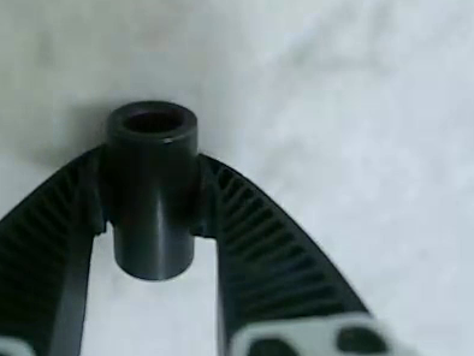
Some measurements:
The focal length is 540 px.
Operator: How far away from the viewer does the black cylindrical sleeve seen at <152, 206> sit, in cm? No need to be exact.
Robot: 12 cm
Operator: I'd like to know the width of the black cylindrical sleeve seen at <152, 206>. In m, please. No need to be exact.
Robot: 0.02 m
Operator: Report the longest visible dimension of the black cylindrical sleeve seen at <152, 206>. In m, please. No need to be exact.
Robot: 0.04 m
